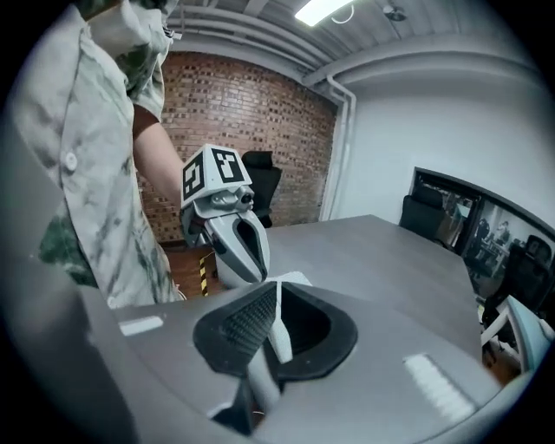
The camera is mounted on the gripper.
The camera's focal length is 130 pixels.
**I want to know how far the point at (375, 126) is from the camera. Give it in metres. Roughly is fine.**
1.3

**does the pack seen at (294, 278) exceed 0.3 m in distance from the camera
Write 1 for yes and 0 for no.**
0

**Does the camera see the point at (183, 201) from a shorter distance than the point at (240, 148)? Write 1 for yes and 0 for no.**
1

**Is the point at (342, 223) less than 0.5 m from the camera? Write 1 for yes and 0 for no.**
0

